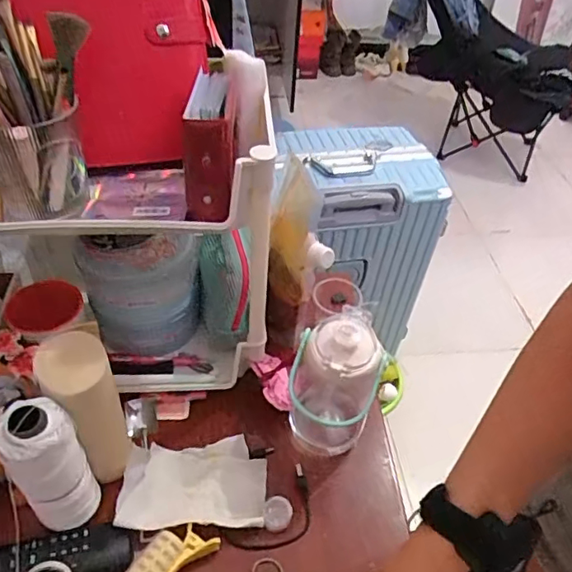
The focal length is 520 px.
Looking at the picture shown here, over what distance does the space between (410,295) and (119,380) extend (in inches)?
34.12

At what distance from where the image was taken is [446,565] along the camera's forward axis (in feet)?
1.10

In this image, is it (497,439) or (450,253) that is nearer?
(497,439)

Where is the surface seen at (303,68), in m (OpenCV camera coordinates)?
(0.095, -1.160, 2.765)

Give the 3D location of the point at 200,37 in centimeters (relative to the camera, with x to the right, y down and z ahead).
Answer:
(-8.1, -23.5, 48.9)

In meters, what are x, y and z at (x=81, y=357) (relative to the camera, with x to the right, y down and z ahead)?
(-0.176, 0.061, 0.445)

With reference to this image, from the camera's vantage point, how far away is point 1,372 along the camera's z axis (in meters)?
0.52

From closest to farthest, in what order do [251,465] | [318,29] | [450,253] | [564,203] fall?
1. [251,465]
2. [450,253]
3. [564,203]
4. [318,29]

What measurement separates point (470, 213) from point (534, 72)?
31.41 inches

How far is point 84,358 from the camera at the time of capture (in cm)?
44.4

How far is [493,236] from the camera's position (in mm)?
2105

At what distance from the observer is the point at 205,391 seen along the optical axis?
0.60m

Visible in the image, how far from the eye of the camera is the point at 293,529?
1.694 feet

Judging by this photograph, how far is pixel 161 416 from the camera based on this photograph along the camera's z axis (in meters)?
0.59

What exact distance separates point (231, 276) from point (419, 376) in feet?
3.54

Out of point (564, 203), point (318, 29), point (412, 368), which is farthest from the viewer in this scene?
point (318, 29)

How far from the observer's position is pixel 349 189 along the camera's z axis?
1.06m

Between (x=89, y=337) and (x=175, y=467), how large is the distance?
0.17 metres

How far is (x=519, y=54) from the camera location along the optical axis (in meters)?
2.31

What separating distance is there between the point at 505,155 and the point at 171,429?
2207 mm

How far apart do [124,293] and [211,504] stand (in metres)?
0.24

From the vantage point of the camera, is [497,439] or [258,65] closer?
[497,439]
